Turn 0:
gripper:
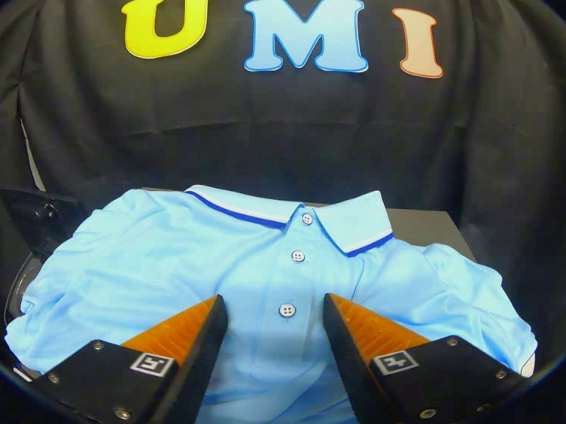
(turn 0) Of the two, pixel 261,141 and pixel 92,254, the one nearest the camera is pixel 92,254.
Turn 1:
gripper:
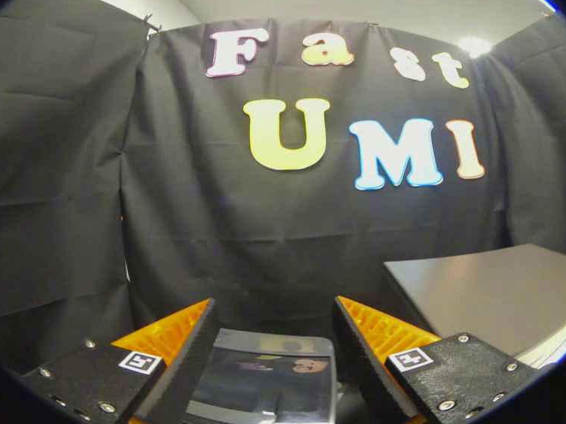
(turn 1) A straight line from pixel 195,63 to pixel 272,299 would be 114.7 cm long.
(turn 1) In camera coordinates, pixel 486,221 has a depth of 79.5 cm.
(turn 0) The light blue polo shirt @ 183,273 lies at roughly 15.0 cm from the camera.
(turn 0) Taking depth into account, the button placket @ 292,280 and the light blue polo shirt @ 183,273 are 7.2 cm apart.
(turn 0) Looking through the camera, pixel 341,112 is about 63.9 cm away.
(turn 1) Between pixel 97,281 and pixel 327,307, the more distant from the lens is pixel 327,307.
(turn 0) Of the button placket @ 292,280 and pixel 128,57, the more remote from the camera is pixel 128,57.
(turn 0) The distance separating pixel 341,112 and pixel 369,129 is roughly 10.3 cm.
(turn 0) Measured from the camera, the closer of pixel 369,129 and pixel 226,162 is pixel 369,129.
